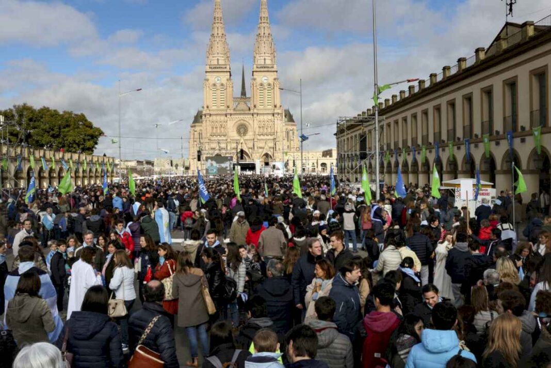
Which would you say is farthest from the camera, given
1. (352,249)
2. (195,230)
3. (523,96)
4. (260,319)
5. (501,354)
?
(523,96)

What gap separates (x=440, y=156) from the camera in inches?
1391

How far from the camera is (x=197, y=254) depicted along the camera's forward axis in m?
9.11

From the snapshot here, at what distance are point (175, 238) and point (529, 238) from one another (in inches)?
510

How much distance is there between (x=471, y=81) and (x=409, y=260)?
26.5 meters

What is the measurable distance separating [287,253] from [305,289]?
89 cm

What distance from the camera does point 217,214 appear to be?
15.5 m

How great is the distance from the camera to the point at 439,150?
35656mm

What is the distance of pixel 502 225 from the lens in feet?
35.3

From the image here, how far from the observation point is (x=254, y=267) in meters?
8.56

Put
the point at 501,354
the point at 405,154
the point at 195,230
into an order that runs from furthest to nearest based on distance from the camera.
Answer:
the point at 405,154, the point at 195,230, the point at 501,354

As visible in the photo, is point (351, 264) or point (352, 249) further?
point (352, 249)

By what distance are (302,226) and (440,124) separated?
27675mm

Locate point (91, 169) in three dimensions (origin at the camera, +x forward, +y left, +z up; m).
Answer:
(64.69, 22.86, 1.76)

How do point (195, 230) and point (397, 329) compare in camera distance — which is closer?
point (397, 329)

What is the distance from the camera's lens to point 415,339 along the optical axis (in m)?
4.52

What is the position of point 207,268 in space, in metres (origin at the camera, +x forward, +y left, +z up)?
(7.54, 0.99, -1.22)

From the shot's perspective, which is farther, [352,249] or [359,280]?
[352,249]

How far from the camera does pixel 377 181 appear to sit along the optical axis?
19.2 metres

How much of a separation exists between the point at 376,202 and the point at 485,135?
44.3 feet

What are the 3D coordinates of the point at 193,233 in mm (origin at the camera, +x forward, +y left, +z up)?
(8828, 1387, -836)

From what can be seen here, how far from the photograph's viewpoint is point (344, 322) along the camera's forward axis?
18.4 ft

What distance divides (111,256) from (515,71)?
76.8ft
